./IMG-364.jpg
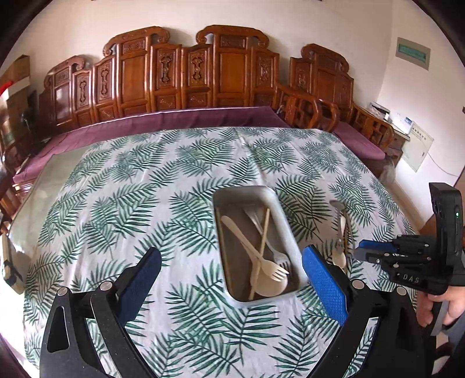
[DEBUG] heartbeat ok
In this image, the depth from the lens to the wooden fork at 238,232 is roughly 30 cm.
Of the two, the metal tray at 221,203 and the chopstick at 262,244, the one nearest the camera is the chopstick.
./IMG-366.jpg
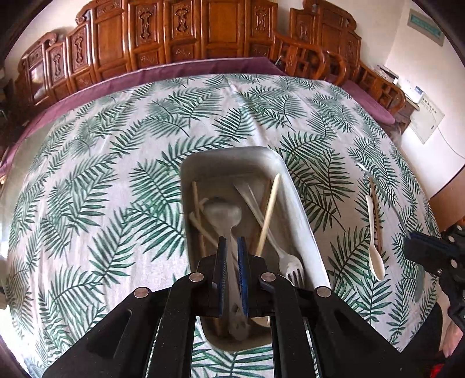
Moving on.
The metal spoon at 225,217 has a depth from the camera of 22 cm.
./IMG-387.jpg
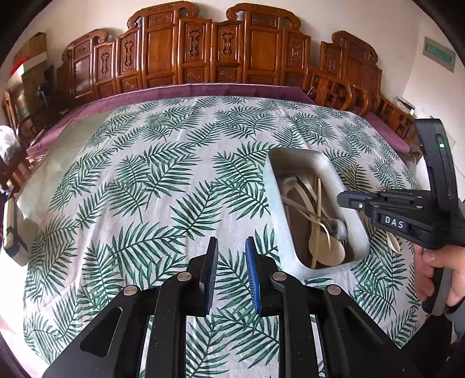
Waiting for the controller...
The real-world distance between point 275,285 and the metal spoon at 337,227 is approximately 21 cm.
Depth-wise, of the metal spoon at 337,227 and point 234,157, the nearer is the metal spoon at 337,227.
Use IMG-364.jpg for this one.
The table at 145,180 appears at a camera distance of 41 cm.
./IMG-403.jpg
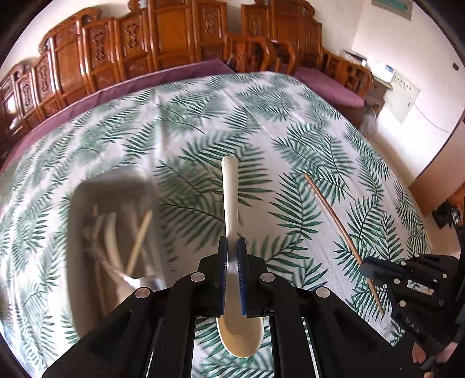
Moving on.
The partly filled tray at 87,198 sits 19 cm from the camera.
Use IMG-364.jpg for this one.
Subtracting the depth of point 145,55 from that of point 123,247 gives -55 cm.
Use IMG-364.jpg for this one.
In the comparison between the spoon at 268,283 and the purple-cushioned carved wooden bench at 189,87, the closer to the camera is the spoon.
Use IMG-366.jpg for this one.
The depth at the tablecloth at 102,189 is 23 cm.
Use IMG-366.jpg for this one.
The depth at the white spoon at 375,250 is 20 cm.
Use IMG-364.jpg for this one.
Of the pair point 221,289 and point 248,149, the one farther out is point 248,149.
